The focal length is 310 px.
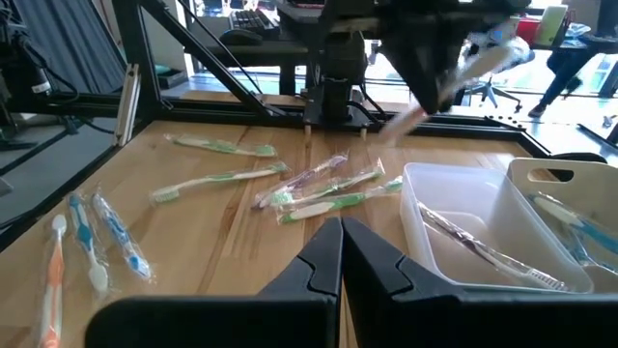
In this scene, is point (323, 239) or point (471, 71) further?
point (471, 71)

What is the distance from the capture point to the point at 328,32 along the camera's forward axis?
0.249 metres

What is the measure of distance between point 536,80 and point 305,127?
12.355ft

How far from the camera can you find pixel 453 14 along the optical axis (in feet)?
0.868

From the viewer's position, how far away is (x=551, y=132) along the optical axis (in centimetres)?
275.1

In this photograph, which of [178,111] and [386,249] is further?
[178,111]

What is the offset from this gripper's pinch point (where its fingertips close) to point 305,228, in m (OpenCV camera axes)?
(-0.022, 0.049, 0.272)

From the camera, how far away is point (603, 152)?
8.050ft

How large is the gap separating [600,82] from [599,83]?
0.011 meters

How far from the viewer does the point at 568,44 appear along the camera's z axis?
196.6 centimetres

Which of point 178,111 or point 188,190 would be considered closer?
point 188,190

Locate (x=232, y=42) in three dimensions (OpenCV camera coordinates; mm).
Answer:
(-242, -381, 904)

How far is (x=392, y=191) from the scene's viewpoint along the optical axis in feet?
1.478

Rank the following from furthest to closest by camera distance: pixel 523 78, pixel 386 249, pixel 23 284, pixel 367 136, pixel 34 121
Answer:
1. pixel 523 78
2. pixel 34 121
3. pixel 367 136
4. pixel 23 284
5. pixel 386 249

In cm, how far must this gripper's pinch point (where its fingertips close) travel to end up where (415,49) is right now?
20.2

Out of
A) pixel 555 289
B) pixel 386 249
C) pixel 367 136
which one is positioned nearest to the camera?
pixel 386 249

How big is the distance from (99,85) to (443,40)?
315.1 cm

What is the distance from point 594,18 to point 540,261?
2.527 meters

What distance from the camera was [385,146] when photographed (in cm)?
57.3

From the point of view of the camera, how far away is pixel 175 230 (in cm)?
36.4

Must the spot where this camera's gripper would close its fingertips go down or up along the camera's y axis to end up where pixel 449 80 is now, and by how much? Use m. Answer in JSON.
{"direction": "up", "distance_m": 0.098}

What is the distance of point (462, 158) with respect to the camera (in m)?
0.549

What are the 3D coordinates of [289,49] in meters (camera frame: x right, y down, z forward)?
(-0.078, -0.366, 0.925)

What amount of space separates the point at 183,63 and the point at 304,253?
11.831ft

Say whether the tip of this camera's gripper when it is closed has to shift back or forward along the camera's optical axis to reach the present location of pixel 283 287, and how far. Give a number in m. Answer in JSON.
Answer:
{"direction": "back", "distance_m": 0.049}

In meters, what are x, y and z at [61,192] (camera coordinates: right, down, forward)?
(-0.335, 0.026, 0.407)

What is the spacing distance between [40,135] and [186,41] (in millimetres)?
2443
